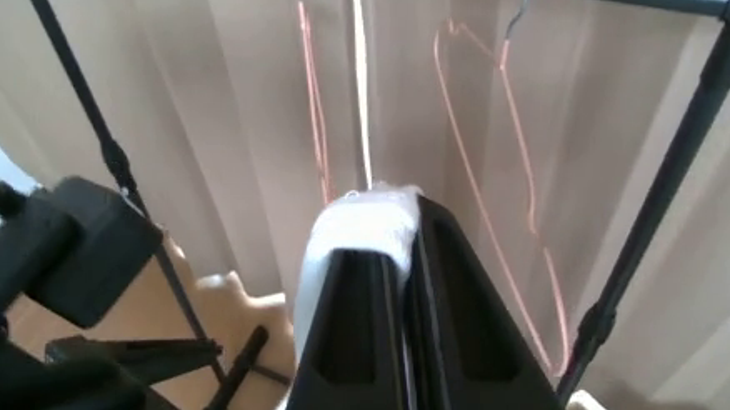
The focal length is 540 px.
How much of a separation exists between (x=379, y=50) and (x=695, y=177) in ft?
1.605

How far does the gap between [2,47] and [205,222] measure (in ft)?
2.051

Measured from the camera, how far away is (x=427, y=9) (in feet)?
2.363

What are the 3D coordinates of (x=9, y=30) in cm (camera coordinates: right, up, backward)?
(-80.6, 39.4, -123.7)

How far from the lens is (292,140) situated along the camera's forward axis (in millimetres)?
1005

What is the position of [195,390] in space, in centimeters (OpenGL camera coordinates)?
(-45.9, -50.5, -144.2)

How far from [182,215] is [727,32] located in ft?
4.274

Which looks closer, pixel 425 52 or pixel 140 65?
pixel 425 52

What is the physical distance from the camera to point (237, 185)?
1.202 meters

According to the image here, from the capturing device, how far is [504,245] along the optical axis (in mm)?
1011

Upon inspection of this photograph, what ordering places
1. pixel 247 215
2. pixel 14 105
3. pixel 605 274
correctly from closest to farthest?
pixel 605 274 < pixel 247 215 < pixel 14 105

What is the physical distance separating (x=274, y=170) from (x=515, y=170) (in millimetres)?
465

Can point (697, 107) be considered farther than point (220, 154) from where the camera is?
No

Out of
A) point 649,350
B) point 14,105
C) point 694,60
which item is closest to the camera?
point 694,60

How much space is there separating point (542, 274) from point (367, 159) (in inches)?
16.15

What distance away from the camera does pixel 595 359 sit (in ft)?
3.964

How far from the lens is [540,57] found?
0.710 m

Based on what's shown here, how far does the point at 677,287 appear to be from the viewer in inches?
36.67

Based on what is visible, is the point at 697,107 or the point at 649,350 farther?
the point at 649,350

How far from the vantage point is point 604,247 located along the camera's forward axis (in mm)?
865

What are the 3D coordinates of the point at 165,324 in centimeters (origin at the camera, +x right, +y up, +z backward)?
(-59.6, -35.7, -160.2)

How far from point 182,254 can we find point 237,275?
9.48 inches

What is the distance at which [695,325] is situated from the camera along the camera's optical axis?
3.086 ft
